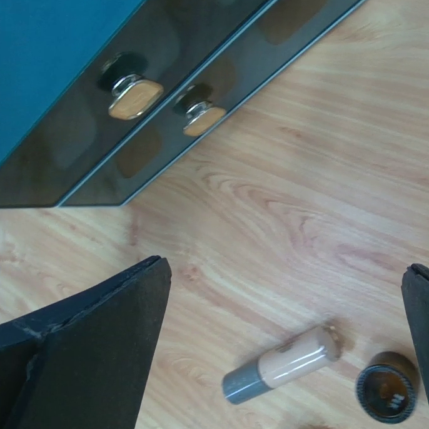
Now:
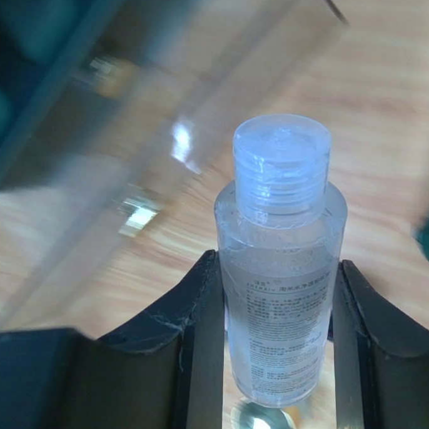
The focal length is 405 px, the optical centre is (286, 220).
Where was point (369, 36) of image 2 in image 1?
out of view
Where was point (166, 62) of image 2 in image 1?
[247, 109]
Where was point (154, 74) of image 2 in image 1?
[232, 118]
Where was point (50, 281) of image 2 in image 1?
hidden
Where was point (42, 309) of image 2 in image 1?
hidden
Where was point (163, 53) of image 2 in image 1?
[245, 100]
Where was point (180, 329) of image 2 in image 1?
on the gripper
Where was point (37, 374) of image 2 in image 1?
on the gripper
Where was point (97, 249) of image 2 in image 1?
hidden
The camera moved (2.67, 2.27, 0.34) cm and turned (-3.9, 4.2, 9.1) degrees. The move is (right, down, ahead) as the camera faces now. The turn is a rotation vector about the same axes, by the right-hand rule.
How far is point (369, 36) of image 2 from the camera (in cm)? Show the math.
In image 1: out of view, so can't triangulate
Depth by eye ~ 30.4 cm
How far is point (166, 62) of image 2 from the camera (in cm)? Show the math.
In image 1: (247, 109)
Lens distortion: small
Corrected for the turn = (247, 109) rotated by (3.9, -4.2, -9.1) degrees = (196, 88)
Shift in x = 196 - 166 = 30 px
Pixels from centre = 196 - 286 = -90 px
Depth = (focal length * move right - pixels from centre * move ahead) / shift = (405 * 2.67 - (-90) * 0.34) / 30 = (1081.35 - (-30.6)) / 30 = 1111.95 / 30 = 37.1 cm
